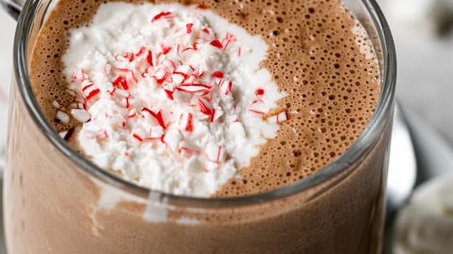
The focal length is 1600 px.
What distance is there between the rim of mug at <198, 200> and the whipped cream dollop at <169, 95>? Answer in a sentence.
The distance from the rim of mug at <198, 200> to the whipped cream dollop at <169, 95> is 3.2 cm.
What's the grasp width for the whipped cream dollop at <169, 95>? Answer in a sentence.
In reality, the whipped cream dollop at <169, 95> is 4.7 cm wide.
